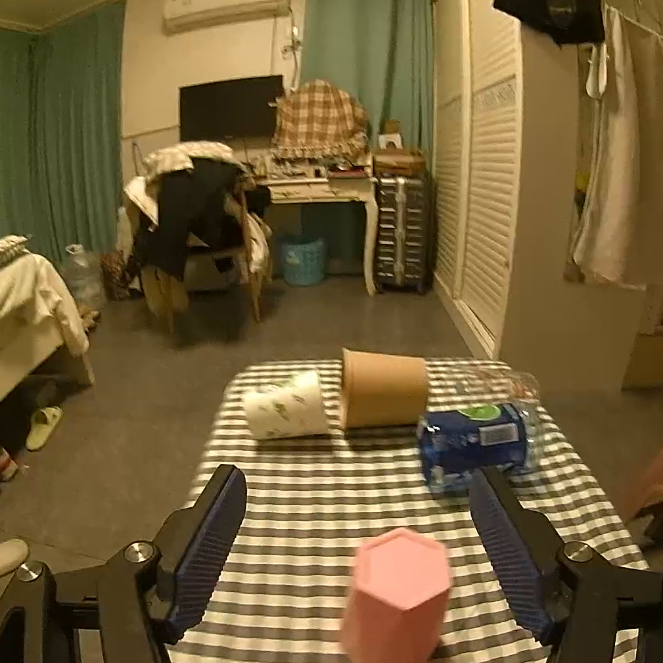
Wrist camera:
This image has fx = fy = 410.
Q: Which way, right or left, should you tell someone standing in front of the camera and facing it to turn so the blue-labelled bottle pack is straight ahead?
A: left
Q: Which way, right or left, should the blue-labelled bottle pack be pushed, as seen from the camera, to bring it to the middle of the picture?
A: left
Q: If pixels are streamed from the bottom row upward, does the pink hexagonal cup at <396, 601> arrive after the blue-labelled bottle pack?
A: no
Q: In 'the pink hexagonal cup at <396, 601> is ___ the camera than the white patterned paper cup at <285, 405>', which phrase, closer to or farther from, would make the sentence right?
A: closer to
Q: Would the pink hexagonal cup at <396, 601> need a longer hook than the blue-labelled bottle pack to pull it in to the camera?
A: no
